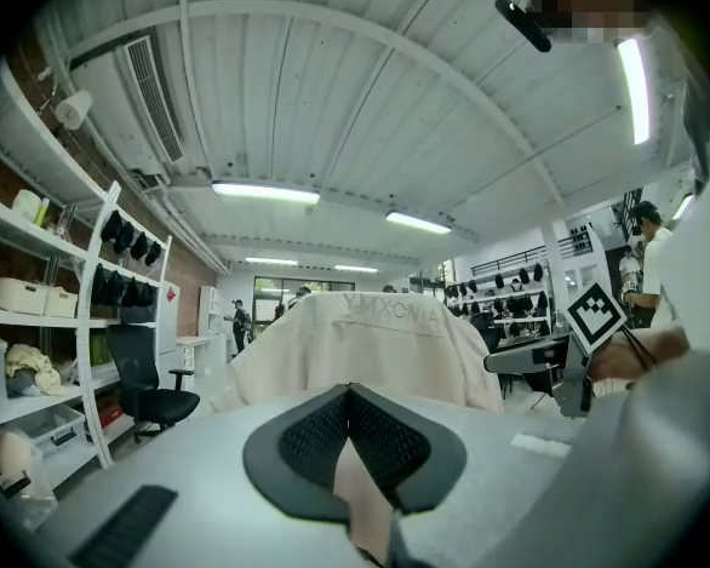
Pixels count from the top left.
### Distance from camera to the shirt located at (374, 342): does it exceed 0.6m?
No

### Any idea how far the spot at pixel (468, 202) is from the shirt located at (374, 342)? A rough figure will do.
3.3m

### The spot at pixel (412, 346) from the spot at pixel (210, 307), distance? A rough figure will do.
4.9m

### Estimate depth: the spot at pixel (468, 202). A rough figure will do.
2.6m

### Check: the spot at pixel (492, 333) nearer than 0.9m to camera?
No

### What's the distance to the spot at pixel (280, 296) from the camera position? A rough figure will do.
4.7m

